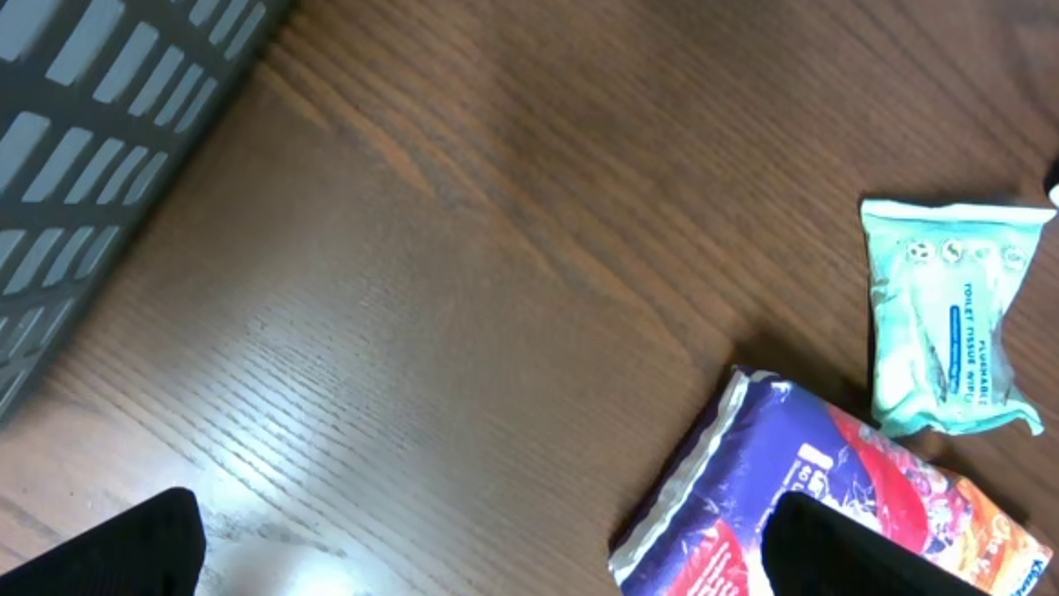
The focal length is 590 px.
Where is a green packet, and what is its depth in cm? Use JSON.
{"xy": [952, 252], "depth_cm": 29.2}
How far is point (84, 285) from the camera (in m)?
0.269
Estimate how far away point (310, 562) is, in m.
0.312
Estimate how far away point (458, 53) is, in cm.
29.4
